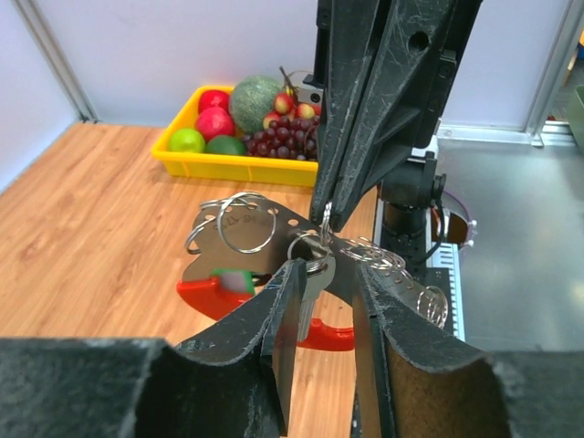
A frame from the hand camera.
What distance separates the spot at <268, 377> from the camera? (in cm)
Estimated at 7.8 centimetres.
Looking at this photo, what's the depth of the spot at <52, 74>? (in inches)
I'd say 36.0 inches.
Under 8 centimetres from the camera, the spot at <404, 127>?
No.
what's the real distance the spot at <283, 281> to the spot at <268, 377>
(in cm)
They're about 4.4 centimetres apart.
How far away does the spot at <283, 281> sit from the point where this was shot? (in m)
Depth: 0.119 metres.
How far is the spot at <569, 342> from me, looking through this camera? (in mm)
Looks like 463 millimetres.
